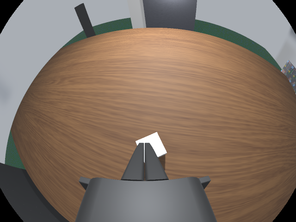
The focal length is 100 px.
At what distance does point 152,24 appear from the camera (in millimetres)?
999

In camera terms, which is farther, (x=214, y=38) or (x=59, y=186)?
(x=214, y=38)

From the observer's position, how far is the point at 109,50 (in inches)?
12.64

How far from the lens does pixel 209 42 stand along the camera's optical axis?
31.0cm

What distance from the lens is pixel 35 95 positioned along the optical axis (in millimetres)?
286

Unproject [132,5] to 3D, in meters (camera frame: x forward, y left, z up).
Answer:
(1.361, 0.329, 2.244)

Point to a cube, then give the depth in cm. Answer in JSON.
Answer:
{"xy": [154, 143], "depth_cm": 12.9}

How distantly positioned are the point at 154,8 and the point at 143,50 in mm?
1144

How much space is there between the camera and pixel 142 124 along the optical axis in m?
0.176

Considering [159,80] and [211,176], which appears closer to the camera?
[211,176]

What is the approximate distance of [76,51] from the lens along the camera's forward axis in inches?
15.53

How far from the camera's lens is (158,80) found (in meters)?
0.219

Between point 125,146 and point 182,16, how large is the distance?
1.422 metres

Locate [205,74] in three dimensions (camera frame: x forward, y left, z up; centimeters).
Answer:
(22.0, -14.2, 9.1)

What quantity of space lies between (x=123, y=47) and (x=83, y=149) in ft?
1.117

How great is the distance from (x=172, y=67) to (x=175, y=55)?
5.9 cm

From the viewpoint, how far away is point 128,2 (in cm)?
128.7

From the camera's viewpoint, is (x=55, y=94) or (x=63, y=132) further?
(x=55, y=94)
